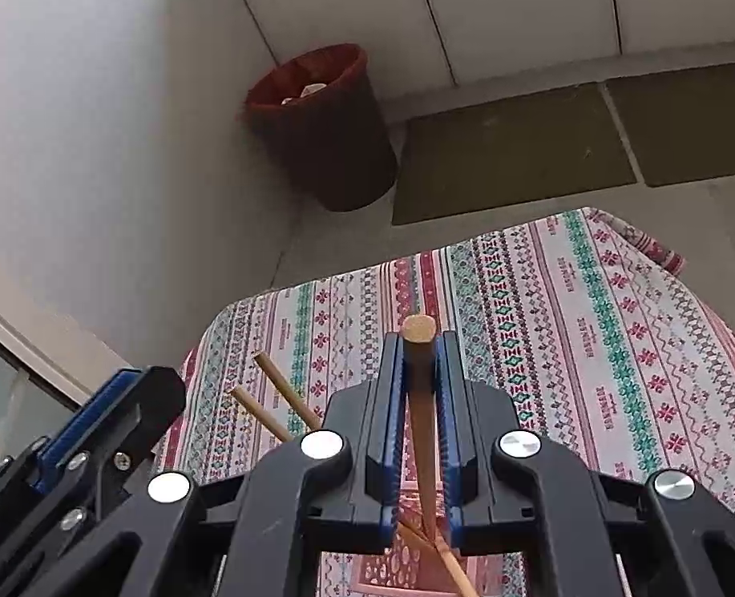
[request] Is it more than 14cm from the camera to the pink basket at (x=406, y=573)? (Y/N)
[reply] Y
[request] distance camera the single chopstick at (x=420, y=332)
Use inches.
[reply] approximately 4.6in
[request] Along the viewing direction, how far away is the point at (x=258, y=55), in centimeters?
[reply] approximately 101.2cm
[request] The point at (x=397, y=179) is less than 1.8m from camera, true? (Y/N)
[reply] Y
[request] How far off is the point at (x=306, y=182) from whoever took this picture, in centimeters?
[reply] approximately 104.7cm
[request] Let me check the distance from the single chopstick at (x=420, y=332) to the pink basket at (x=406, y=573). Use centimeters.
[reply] approximately 23.1cm
